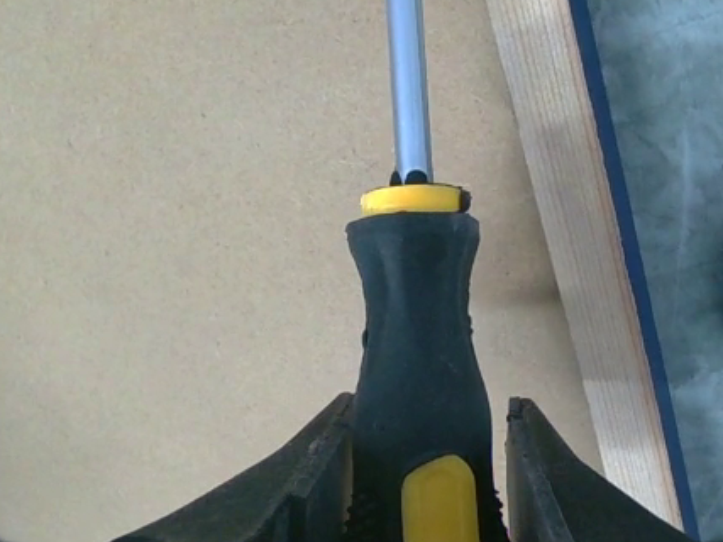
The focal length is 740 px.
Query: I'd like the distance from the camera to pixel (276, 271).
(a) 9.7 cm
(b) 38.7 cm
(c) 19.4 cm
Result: c
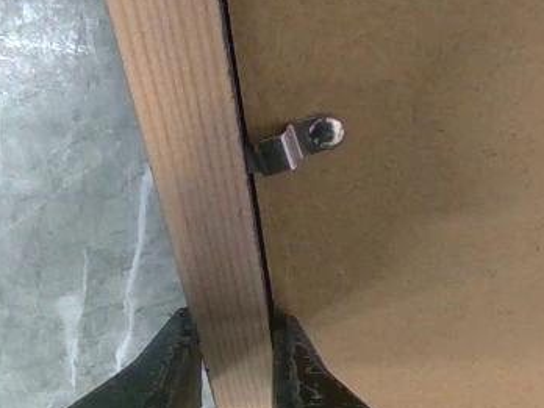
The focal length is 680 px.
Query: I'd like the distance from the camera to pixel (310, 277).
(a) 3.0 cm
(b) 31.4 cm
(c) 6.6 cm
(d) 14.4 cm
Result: d
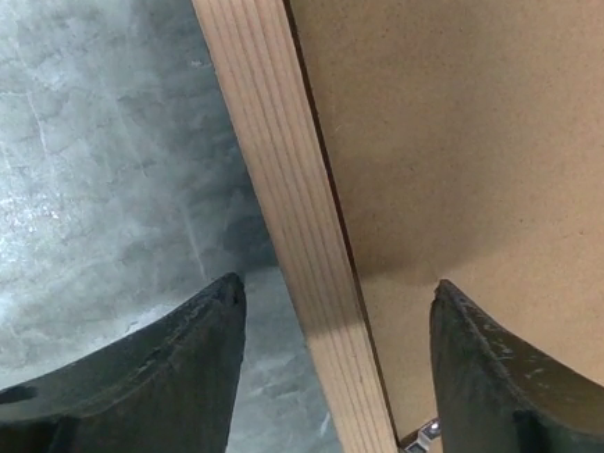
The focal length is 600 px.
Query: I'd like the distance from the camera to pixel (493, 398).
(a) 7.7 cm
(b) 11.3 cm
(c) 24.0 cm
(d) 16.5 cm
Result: a
